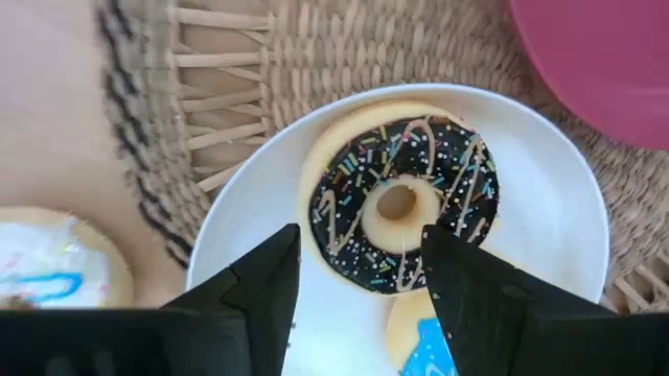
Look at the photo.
**To aim at the donut at <400, 175>, where should the TCP go, across and up or down (mm)?**
14 right, then 15 up

**Left or right of the gripper: the white plate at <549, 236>?**
right

**How far ahead of your fingertips is the donut at <400, 175>, counting only the way the gripper faces (mm)?**
23

